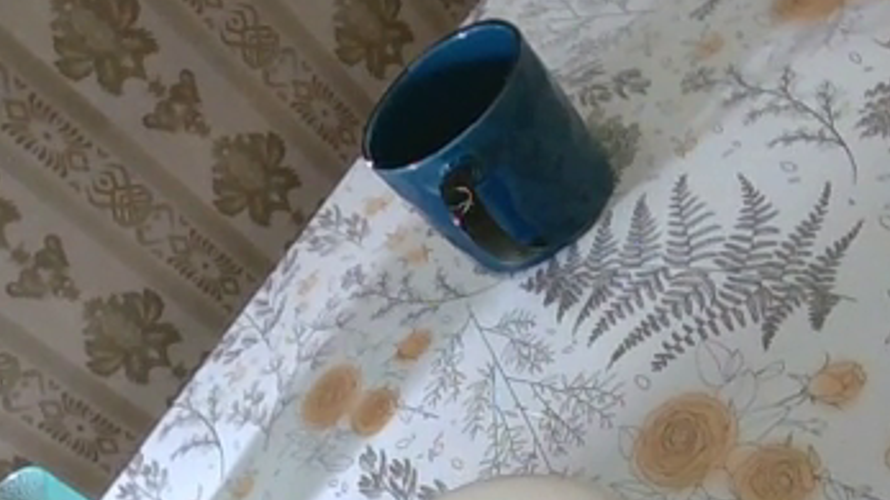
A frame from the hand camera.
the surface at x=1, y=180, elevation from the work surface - 14.5 centimetres.
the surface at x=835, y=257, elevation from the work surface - 0.0 centimetres.
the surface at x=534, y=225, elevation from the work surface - 2.7 centimetres.
